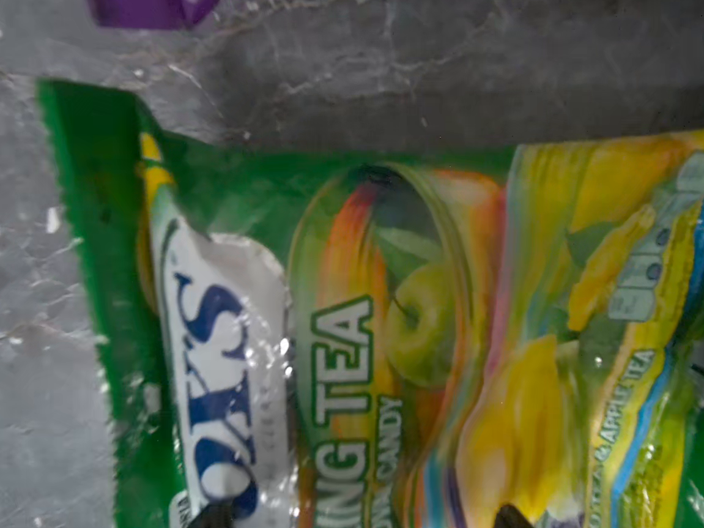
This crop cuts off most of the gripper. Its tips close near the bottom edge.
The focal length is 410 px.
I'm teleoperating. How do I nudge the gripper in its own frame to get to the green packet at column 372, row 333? 1 mm to the right; 42 mm up; 10 mm forward.
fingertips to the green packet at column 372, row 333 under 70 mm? Yes.
